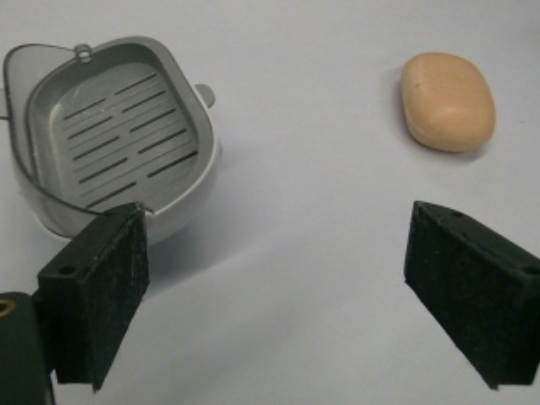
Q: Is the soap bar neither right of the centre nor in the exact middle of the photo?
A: no
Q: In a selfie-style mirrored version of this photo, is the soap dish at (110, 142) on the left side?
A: no
